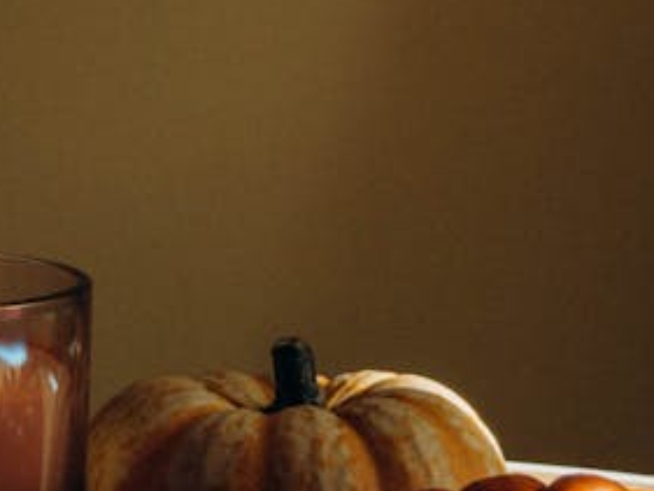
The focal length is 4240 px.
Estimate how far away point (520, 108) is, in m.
1.410
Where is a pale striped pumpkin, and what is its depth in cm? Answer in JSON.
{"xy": [273, 457], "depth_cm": 98.1}
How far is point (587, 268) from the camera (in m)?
1.419
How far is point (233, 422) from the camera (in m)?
0.991
